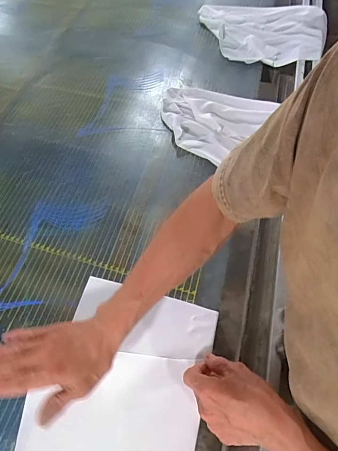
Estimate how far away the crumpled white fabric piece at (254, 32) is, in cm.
90.5
